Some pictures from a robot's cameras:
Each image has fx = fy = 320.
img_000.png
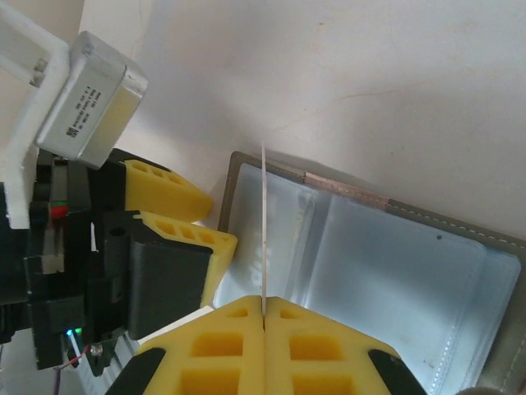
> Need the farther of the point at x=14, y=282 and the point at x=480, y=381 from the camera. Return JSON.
{"estimate": "point at x=14, y=282"}
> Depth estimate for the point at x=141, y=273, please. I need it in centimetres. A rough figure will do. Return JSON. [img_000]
{"estimate_cm": 14}
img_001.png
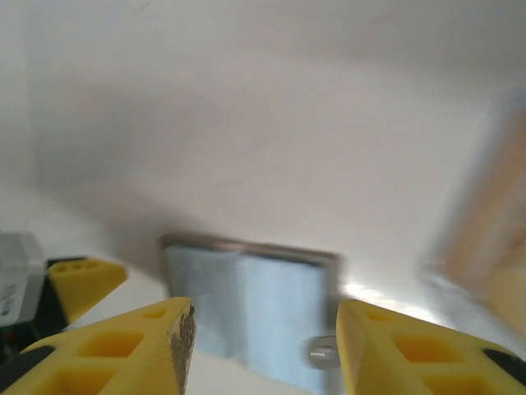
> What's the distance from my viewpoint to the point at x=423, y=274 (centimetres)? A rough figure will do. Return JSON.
{"estimate_cm": 18}
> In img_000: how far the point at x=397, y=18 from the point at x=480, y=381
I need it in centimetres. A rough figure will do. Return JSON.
{"estimate_cm": 14}
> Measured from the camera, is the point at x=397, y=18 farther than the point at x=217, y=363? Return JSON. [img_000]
{"estimate": true}
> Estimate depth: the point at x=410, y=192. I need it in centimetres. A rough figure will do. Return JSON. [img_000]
{"estimate_cm": 13}
